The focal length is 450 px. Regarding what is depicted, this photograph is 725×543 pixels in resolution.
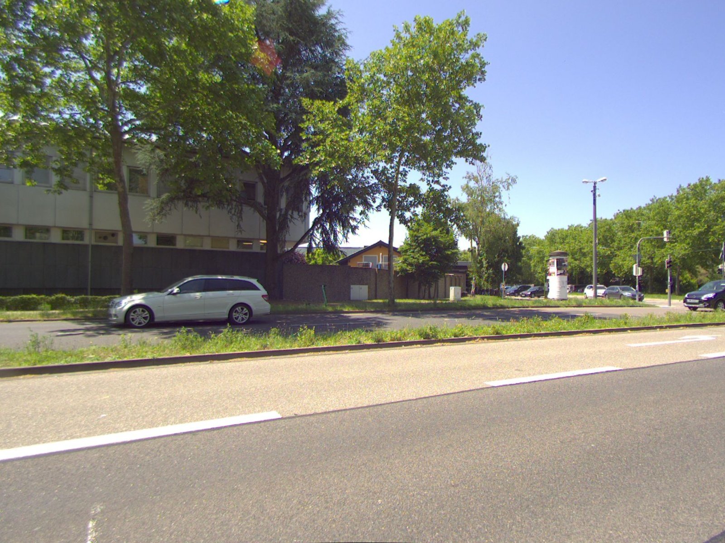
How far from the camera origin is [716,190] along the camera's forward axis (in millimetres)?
56301

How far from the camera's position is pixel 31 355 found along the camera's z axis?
688 centimetres

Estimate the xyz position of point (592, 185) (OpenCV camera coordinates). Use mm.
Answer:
(21135, -7542, 40792)

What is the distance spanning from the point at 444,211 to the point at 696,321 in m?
10.5

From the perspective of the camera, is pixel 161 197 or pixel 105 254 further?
pixel 105 254

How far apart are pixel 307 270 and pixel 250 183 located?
6880 mm

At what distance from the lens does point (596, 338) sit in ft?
35.8

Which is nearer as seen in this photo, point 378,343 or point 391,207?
point 378,343

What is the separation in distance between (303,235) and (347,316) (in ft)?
47.5

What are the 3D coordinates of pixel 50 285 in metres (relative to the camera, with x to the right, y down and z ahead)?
(-16.10, 0.69, 23.11)

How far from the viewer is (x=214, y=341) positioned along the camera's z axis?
8.60m

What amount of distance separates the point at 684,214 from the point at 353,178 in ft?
189

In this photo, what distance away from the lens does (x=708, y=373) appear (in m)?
7.05

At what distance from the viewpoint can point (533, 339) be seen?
10341 mm

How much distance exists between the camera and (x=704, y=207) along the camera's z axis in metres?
57.8

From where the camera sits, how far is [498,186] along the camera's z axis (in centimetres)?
4287

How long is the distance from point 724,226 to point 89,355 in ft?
230

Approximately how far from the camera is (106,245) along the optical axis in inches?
956

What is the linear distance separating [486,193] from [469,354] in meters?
37.8

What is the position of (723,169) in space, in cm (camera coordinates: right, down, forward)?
(4903, -1327, 6029)

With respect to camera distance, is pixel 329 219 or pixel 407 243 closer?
pixel 329 219

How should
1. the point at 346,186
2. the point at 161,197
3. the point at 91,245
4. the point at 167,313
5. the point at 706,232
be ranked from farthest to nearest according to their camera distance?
the point at 706,232 > the point at 91,245 > the point at 161,197 > the point at 346,186 > the point at 167,313

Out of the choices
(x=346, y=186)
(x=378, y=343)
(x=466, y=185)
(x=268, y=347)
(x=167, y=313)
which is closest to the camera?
(x=268, y=347)
